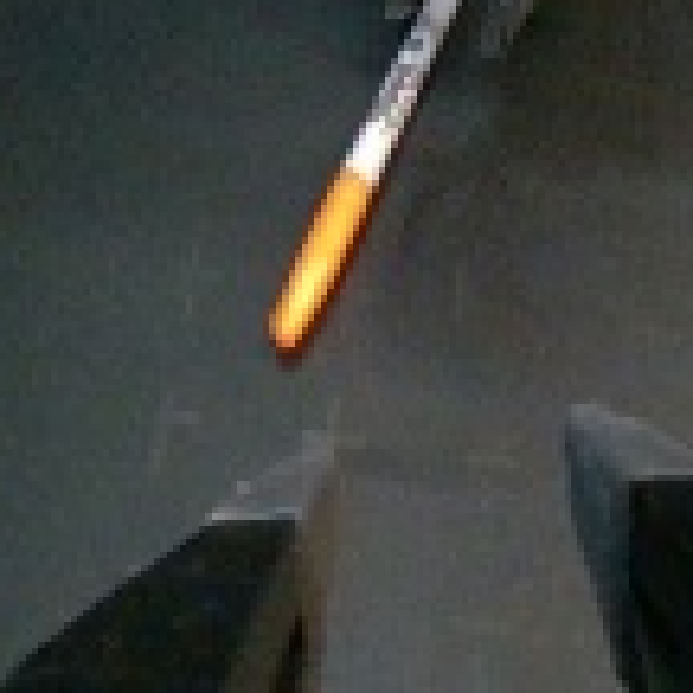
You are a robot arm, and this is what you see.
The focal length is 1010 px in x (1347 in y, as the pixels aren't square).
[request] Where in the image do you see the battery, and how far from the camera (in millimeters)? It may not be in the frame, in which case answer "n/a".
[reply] n/a
[request] What is the distance between the camera and the spot at pixel <503, 497>? Reply in plain English.
[reply] 299 millimetres, roughly.
[request] Please report the distance between the lens and the spot at pixel <362, 580>. Reply in plain English.
[reply] Roughly 293 millimetres from the viewpoint.
[request] Estimate the distance from the camera to the pen. Reply in plain English. It may not be in the frame, in which case answer "n/a".
[reply] Maybe 343 millimetres.
